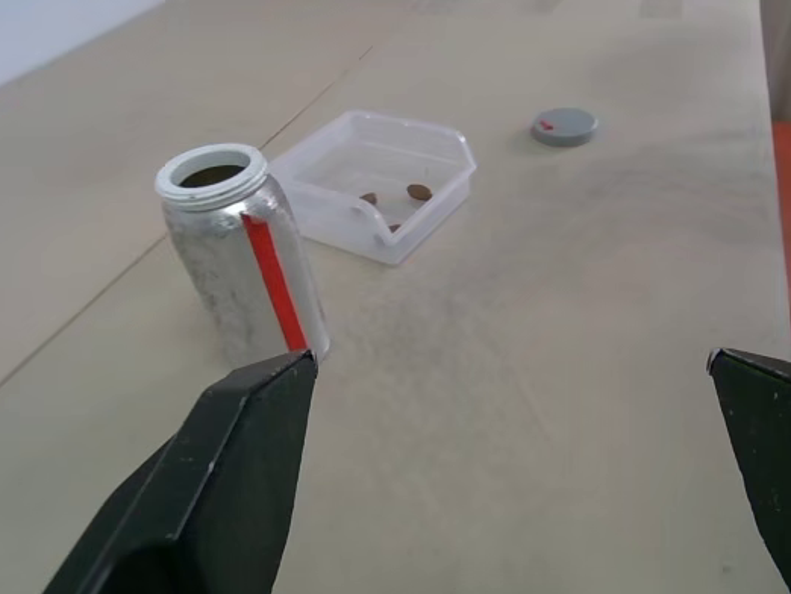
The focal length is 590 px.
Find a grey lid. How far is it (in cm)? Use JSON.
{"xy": [558, 128], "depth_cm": 49.4}
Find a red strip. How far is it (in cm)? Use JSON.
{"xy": [259, 234], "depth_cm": 26.9}
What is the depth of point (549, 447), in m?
0.28
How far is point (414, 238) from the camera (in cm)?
39.7
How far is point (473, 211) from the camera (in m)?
0.42
